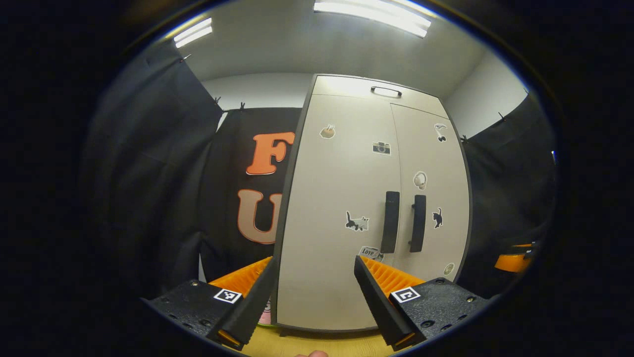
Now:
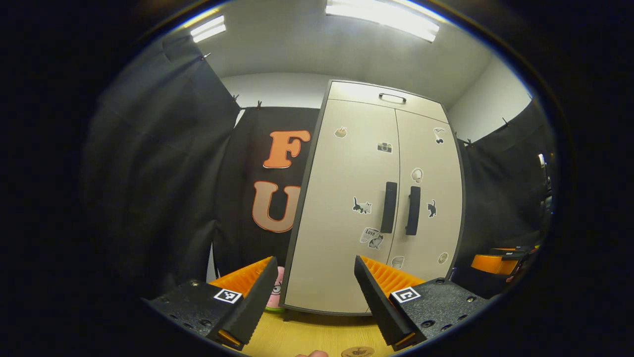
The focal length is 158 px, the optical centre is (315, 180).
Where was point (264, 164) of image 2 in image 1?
[247, 171]
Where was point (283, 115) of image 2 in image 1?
[267, 117]
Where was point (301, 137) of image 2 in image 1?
[287, 139]
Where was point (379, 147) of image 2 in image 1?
[375, 147]
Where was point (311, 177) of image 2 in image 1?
[294, 183]
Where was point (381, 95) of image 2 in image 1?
[373, 88]
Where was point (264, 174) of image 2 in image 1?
[248, 182]
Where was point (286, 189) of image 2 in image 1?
[272, 197]
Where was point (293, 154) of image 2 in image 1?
[278, 159]
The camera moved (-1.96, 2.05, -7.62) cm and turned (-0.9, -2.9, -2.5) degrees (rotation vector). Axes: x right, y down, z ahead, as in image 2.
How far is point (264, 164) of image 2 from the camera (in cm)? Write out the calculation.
Same point in image 1: (247, 171)
Lens distortion: small
Corrected for the turn = (247, 171) rotated by (0.9, 2.9, 2.5) degrees = (257, 166)
Shift in x = 257 − 264 = -7 px, too small to triangulate
Depth ≈ 93.5 cm
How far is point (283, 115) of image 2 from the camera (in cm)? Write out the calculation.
Same point in image 1: (267, 117)
Lens distortion: too large to triangulate
Depth ≈ 101.8 cm
